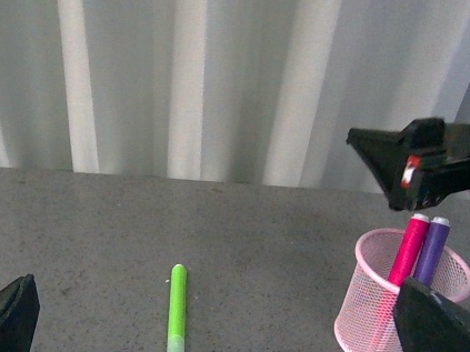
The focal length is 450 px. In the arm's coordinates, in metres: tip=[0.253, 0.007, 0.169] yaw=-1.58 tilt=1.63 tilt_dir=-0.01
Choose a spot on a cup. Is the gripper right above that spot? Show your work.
Cup: at (378, 312)
Where the gripper would land: below the picture
Gap right in the picture ≈ 0.165 m
Gap up in the picture ≈ 0.201 m
Picture right, in the arm's axes = (cos(yaw), sin(yaw)) = (cos(-1.58), sin(-1.58)) = (-0.009, -1.000)
Picture up, in the arm's axes = (-sin(yaw), cos(yaw)) = (1.000, -0.009)
Move = gap right × picture right + gap up × picture up = 0.165 × (-0.009, -1.000) + 0.201 × (1.000, -0.009) = (0.200, -0.167) m
Target = tip + move = (0.253, 0.007) + (0.200, -0.167) = (0.453, -0.160) m
Distance to move = √(0.200² + (-0.167)²) = 0.261 m
Lined up (within 0.02 m)? 0.261 ≥ 0.02, so no
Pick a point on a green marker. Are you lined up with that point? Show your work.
Green marker: at (177, 319)
Where the gripper would land: below the picture
Gap right in the picture ≈ 0.003 m
Gap up in the picture ≈ 0.243 m
Picture right, in the arm's axes = (cos(yaw), sin(yaw)) = (cos(-1.58), sin(-1.58)) = (-0.009, -1.000)
Picture up, in the arm's axes = (-sin(yaw), cos(yaw)) = (1.000, -0.009)
Move = gap right × picture right + gap up × picture up = 0.003 × (-0.009, -1.000) + 0.243 × (1.000, -0.009) = (0.243, -0.005) m
Target = tip + move = (0.253, 0.007) + (0.243, -0.005) = (0.496, 0.002) m
Distance to move = √(0.243² + (-0.005)²) = 0.243 m
Lined up (within 0.02 m)? 0.243 ≥ 0.02, so no
